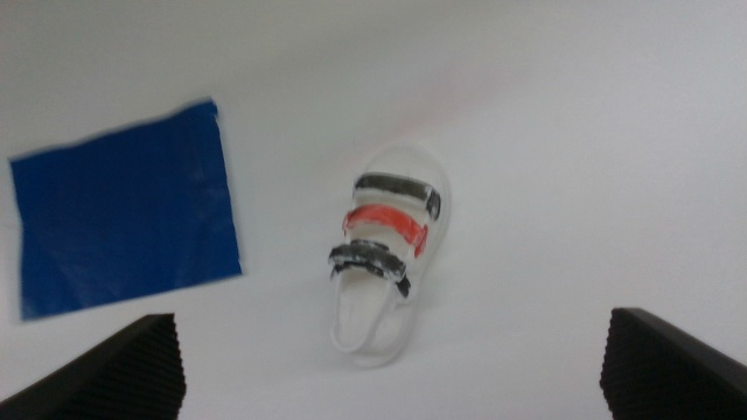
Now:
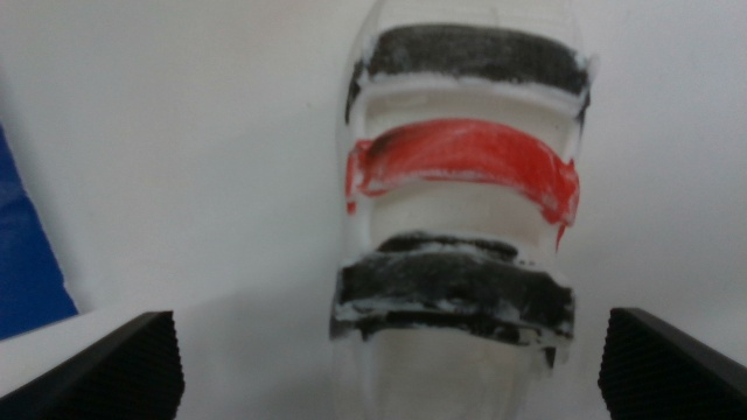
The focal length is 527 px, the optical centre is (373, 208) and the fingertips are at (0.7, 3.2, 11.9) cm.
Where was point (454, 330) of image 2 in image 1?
[362, 269]
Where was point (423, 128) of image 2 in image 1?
[367, 206]
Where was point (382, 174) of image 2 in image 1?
[352, 220]
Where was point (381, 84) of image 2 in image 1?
[359, 191]
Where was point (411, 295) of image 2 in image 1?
[349, 255]
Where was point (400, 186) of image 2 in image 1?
[357, 224]
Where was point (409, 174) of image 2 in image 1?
[359, 220]
